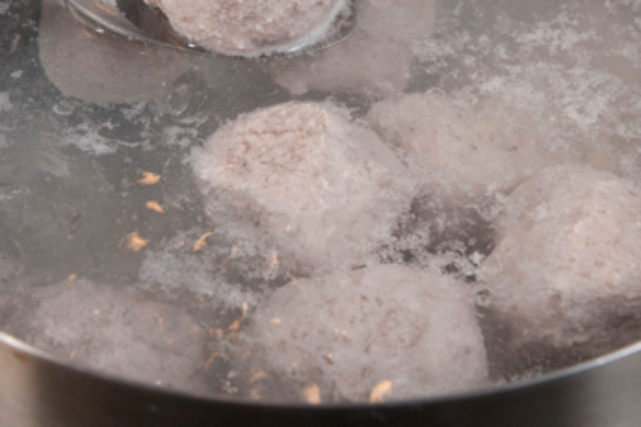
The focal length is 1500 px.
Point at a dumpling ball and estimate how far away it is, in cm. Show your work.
Pixel: (370, 336)
Endpoints: (248, 336), (482, 336)
Size in pixels = 482 - 248 = 234 px
True size: about 4.6 cm
Distance = focal length * true size / size in pixels = 1500 * 4.6 / 234 = 29.5 cm
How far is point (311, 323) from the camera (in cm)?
29.8
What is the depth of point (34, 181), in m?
0.334
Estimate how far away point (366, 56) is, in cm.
35.8
